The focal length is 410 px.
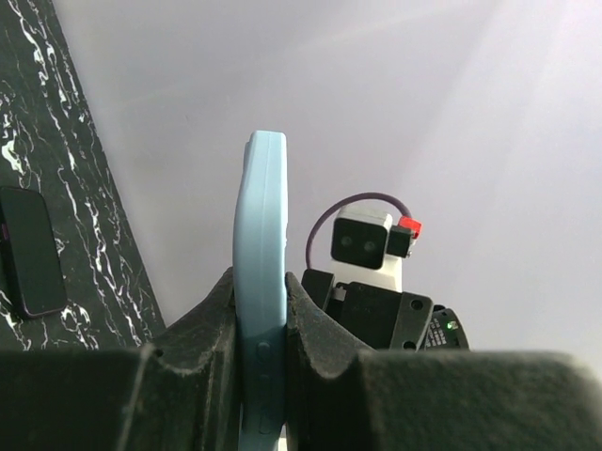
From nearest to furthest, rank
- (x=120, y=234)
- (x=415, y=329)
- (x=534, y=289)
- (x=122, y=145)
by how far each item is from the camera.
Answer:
(x=415, y=329)
(x=120, y=234)
(x=122, y=145)
(x=534, y=289)

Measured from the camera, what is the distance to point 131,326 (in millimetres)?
631

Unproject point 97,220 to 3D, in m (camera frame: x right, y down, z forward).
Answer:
(-0.321, -0.008, 0.615)

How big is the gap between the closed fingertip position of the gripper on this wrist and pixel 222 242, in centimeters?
63.8

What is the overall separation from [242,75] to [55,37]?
0.309 meters

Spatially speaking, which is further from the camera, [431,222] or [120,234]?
[431,222]

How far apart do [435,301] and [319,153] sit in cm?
35.2

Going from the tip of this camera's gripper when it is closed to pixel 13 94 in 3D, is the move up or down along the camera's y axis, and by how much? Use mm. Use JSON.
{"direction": "up", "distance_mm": 188}

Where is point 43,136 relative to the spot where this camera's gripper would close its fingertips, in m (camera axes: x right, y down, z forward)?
(-0.340, -0.142, 0.382)

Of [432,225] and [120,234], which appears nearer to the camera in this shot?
[120,234]

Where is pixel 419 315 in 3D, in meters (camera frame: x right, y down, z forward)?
(0.080, 0.061, 0.280)

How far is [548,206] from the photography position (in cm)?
73.7

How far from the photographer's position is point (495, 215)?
2.441ft

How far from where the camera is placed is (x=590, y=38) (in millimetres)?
676

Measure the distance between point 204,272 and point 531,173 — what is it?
61.3 centimetres

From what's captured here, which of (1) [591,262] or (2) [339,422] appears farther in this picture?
(1) [591,262]

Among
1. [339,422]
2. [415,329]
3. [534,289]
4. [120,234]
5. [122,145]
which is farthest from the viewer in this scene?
[534,289]

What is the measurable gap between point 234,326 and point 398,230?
0.242m

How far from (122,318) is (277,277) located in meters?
0.599

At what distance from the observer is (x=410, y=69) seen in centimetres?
69.6

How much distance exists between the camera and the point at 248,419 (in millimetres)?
103

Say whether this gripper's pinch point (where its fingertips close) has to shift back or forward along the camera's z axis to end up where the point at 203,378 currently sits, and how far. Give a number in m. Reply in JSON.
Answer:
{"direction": "back", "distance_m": 0.095}

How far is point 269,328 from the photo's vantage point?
0.097m

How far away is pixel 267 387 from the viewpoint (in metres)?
0.101

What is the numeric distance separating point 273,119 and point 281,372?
26.13 inches

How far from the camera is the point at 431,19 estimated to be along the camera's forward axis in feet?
2.228

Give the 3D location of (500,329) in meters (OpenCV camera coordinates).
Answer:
(0.376, 0.197, 0.793)
